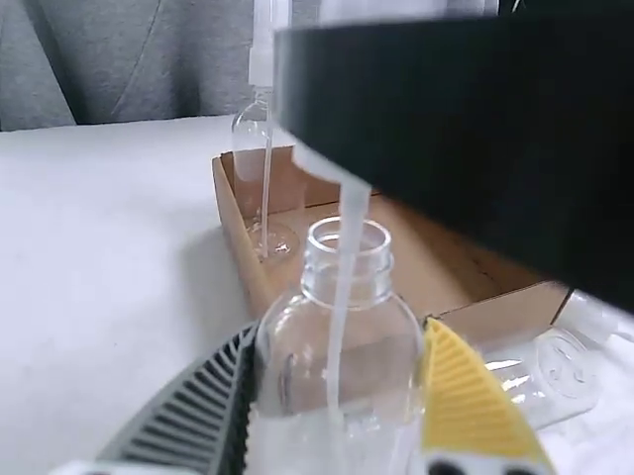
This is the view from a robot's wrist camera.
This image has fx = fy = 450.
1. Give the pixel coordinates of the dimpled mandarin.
This photo doesn't show any dimpled mandarin.
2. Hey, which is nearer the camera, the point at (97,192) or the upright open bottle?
The nearer one is the upright open bottle.
